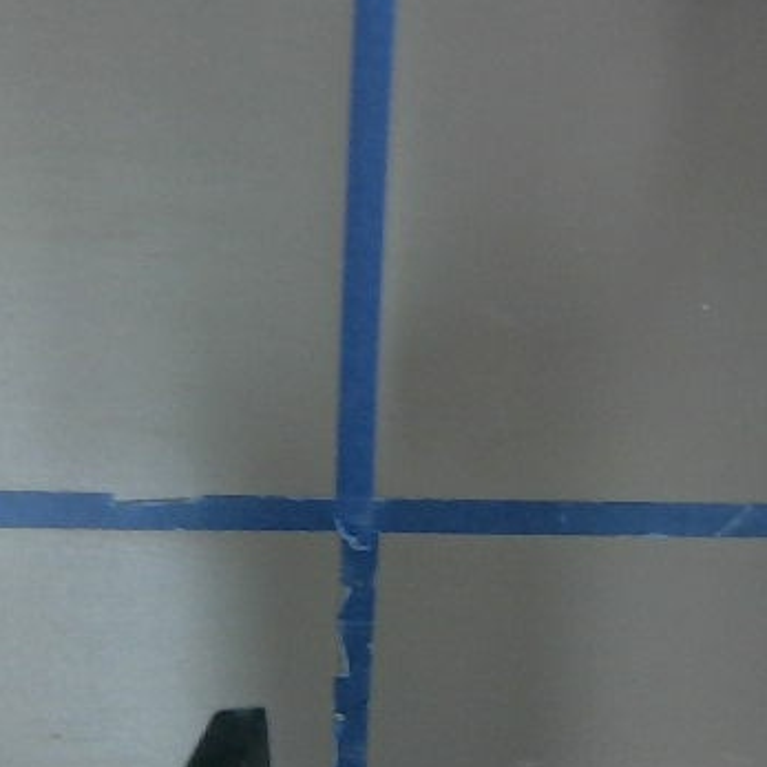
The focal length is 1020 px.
In which direction and by how much should the end effector translate sideways to align with the tape crossing at (x=356, y=513) (cm)? Format: JSON Use signs: + is left.
=> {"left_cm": 5.1}
Seen from my wrist camera, is the tape crossing at (x=356, y=513) above or below my line, and how far (cm)? Format: JSON Count up as positive.
=> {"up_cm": 0.3}
How far does the hand have to reach forward to get level with the tape crossing at (x=356, y=513) (cm)? Format: JSON
=> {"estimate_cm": 11.5}
